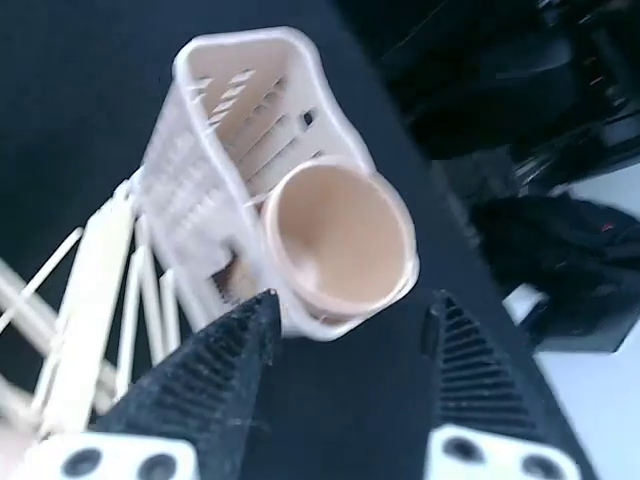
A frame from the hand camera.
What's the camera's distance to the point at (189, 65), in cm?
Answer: 22.1cm.
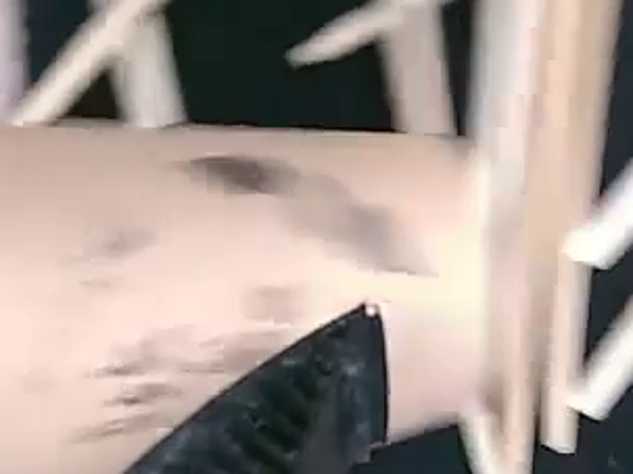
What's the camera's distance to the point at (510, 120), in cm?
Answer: 18.3cm.
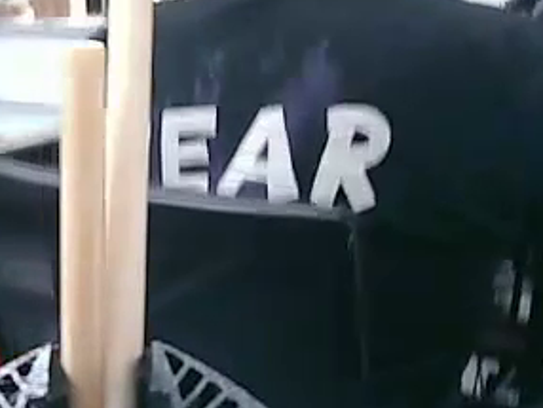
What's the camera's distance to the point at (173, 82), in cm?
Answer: 66.7cm.
